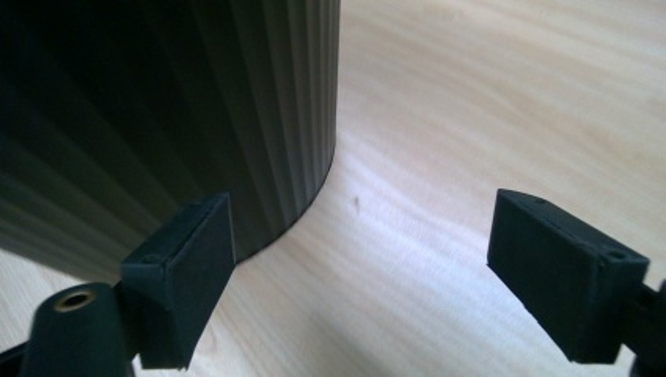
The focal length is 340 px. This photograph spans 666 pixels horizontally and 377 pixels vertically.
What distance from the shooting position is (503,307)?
0.521 feet

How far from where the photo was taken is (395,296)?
0.536 feet

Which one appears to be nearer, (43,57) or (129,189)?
(43,57)

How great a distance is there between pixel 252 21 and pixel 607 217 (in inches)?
8.04

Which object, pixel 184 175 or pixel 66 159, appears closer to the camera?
pixel 66 159

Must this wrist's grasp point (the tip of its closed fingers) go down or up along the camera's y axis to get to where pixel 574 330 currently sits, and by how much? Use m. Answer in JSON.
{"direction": "down", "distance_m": 0.022}

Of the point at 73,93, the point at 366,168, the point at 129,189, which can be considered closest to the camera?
the point at 73,93

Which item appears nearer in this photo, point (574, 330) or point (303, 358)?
point (574, 330)

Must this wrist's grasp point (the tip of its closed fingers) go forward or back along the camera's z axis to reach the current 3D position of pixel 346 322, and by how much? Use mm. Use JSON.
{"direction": "forward", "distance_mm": 45}

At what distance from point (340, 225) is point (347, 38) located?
17.1 cm

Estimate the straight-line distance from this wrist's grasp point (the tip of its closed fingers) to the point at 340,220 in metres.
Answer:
0.076

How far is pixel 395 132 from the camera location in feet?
0.725

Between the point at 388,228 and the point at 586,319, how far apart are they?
120 mm

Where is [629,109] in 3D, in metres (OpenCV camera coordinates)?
(0.197, -0.053, 0.225)

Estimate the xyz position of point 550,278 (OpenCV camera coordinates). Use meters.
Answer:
(0.047, 0.019, 0.073)

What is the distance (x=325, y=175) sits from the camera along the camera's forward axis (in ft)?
0.654

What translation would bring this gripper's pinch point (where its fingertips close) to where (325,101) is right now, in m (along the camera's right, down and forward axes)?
(-0.012, -0.045, 0.038)

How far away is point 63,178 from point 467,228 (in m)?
0.171

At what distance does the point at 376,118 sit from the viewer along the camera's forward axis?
22.9 cm

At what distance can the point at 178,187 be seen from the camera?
0.319 ft

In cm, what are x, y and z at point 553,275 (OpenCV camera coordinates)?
(4.7, 1.8, 7.2)

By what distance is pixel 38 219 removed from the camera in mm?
86

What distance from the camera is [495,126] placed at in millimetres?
221

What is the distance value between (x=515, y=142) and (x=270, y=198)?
6.27 inches

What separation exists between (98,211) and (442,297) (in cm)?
14.3

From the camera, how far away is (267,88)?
0.094 metres

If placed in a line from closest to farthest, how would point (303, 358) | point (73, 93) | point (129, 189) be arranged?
point (73, 93) → point (129, 189) → point (303, 358)
